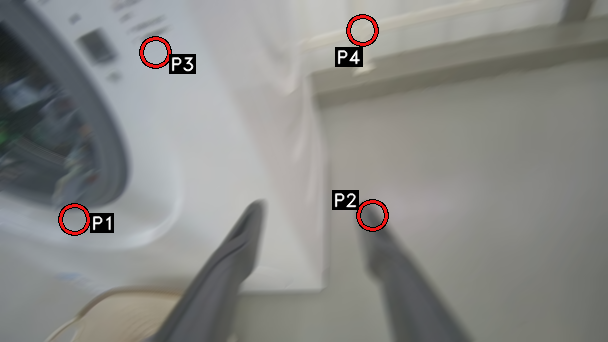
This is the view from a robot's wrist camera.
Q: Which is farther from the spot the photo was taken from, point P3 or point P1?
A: point P1
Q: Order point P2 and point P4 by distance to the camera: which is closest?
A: point P2
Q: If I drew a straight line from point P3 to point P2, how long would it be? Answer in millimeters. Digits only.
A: 164
